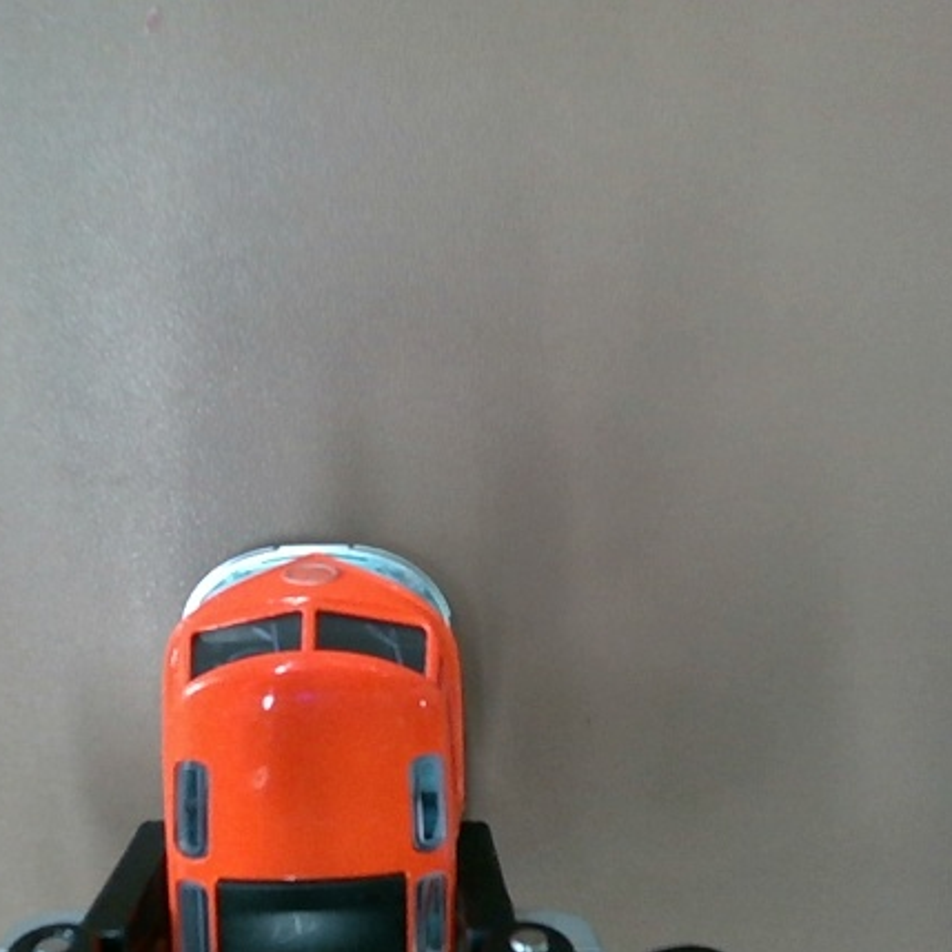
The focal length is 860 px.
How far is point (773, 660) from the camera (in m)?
0.164
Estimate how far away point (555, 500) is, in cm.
16.1
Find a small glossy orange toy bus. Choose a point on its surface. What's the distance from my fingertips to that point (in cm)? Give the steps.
Where the fingertips would meet: pixel (312, 865), depth ~ 16.4 cm
Small glossy orange toy bus: pixel (311, 695), depth ~ 12.4 cm
Forward = object depth - fingertip depth = 12.4 - 16.4 = -4.0 cm
Right of the fingertips ~ 0.2 cm
Down from the fingertips ~ -4.0 cm
Distance = sqrt(forward**2 + right**2 + down**2) = sqrt((-4.0)**2 + 0.2**2 + (-4.0)**2) = 5.7 cm
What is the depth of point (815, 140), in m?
0.155
